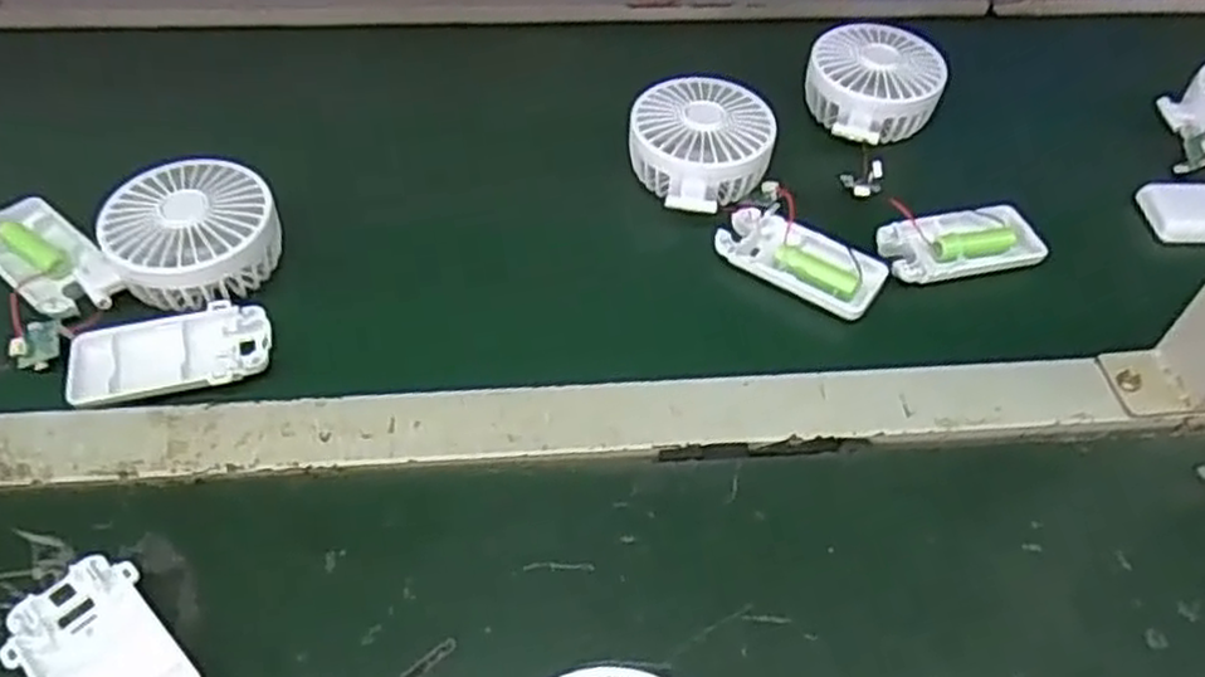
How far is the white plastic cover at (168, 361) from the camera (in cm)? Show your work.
Edge pixels: (66, 380), (272, 331)
Actual size ≈ 10.8 cm
Size in the image = √((272 − 66)² + (380 − 331)²) = 212 px
Focal length ≈ 900 px
Distance = focal length × actual size ÷ size in the image = 900 × 10.8 ÷ 212 = 45.8 cm
